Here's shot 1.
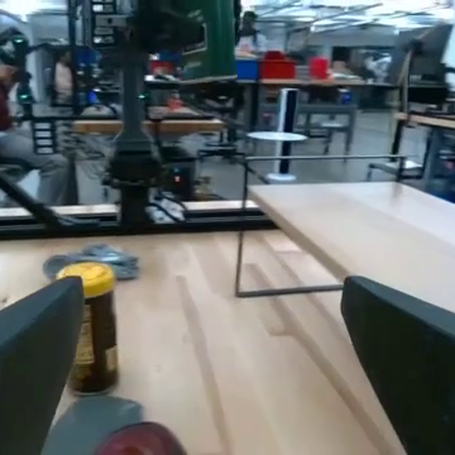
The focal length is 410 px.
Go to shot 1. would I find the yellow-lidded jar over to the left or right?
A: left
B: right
A
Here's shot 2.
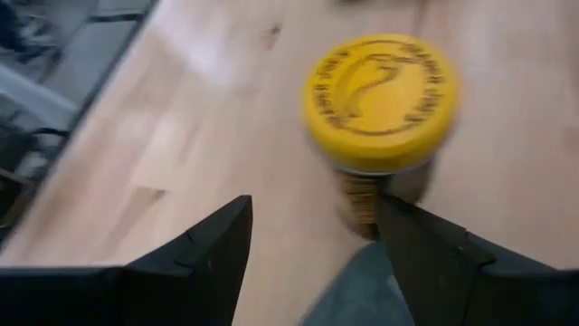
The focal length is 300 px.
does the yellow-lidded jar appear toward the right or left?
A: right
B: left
A
